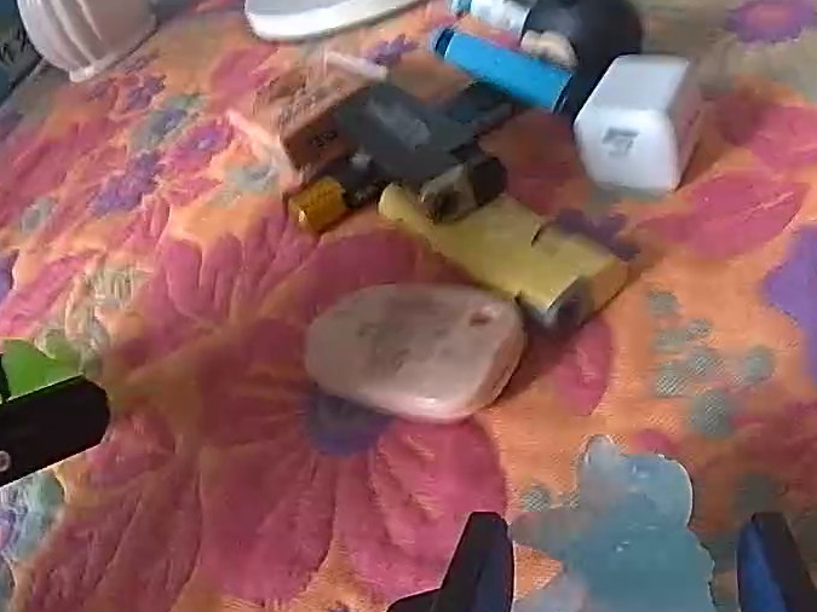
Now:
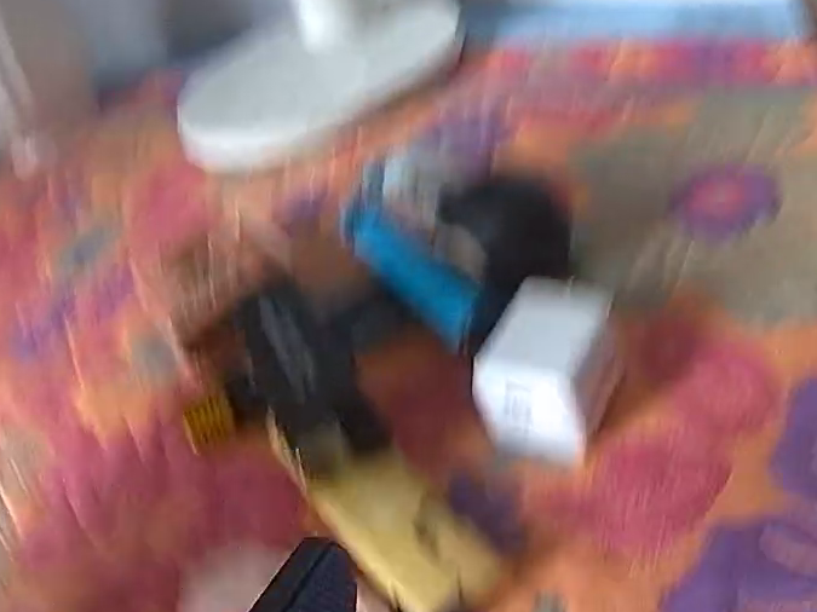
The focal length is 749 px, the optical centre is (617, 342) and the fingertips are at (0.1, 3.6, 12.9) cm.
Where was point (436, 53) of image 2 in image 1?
out of view
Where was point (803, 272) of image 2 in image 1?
out of view
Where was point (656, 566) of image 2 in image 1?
[753, 260]
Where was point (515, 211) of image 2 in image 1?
[595, 12]
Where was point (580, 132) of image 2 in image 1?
out of view
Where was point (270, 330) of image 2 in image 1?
[377, 114]
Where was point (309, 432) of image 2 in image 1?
[432, 179]
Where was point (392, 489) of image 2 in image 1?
[509, 217]
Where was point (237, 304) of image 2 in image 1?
[340, 102]
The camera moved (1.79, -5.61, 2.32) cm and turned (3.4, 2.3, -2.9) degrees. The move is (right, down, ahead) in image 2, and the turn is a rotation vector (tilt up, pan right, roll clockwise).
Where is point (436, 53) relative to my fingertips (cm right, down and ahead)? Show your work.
In image 1: out of view, so can't triangulate
Estimated depth ≈ 32.0 cm
Right of the camera ≈ -8.3 cm
Down from the camera ≈ -13.3 cm
From the fingertips = (right, down, depth) - fingertips = (-8.3, -13.3, 32.0) - (0.1, 3.6, 12.9) = (-8.4, -16.9, 19.1) cm
Between the fingers? no
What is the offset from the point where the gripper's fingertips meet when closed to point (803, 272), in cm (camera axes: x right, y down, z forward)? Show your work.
In image 1: out of view, so can't triangulate
Estimated depth ≈ 21.7 cm
Right of the camera = (x - centre x) * depth / focal length = (803 - 617) * 21.7 / 749 = 5.4 cm
Down from the camera = (y - centre y) * depth / focal length = (272 - 342) * 21.7 / 749 = -2.0 cm
From the fingertips = (right, down, depth) - fingertips = (5.4, -2.0, 21.7) - (0.1, 3.6, 12.9) = (5.3, -5.6, 8.8) cm
Between the fingers? no
